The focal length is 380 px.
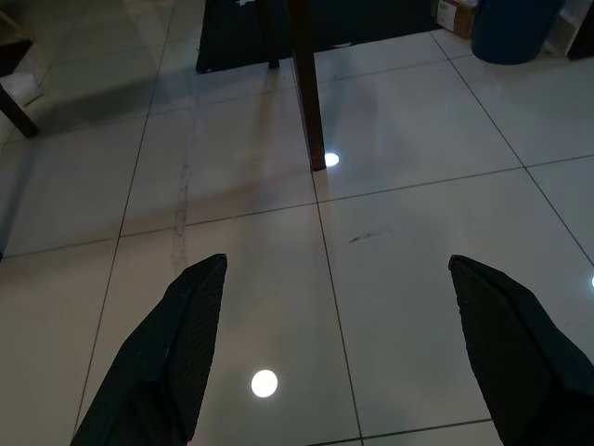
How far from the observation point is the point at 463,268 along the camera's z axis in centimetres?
10.8

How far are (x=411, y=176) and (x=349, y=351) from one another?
1.613ft

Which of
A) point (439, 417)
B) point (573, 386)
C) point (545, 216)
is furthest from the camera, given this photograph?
point (545, 216)

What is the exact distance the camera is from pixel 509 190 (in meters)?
0.930

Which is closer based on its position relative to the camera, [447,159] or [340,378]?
[340,378]

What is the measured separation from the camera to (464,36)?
132.4 cm

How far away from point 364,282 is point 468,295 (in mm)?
773

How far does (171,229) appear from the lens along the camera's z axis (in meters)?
1.031

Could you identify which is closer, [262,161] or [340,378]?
[340,378]

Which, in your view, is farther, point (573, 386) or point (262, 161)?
point (262, 161)

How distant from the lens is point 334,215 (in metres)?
0.972

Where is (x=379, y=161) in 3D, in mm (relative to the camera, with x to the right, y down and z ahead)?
(231, -174, 1054)

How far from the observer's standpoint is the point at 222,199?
41.90 inches

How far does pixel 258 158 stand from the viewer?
113.7 cm

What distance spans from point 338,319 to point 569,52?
113.7 cm

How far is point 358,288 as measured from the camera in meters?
0.849

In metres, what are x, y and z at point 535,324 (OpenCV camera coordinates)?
(0.048, 0.020, 0.075)

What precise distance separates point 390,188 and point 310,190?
21.2 cm

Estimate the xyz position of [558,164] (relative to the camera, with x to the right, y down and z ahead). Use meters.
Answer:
(0.663, -0.150, 0.952)

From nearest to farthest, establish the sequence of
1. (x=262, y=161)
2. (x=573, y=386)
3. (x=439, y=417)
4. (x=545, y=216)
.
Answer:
(x=573, y=386) → (x=439, y=417) → (x=545, y=216) → (x=262, y=161)

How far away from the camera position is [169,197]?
110.3cm

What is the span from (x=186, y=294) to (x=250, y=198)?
0.975m
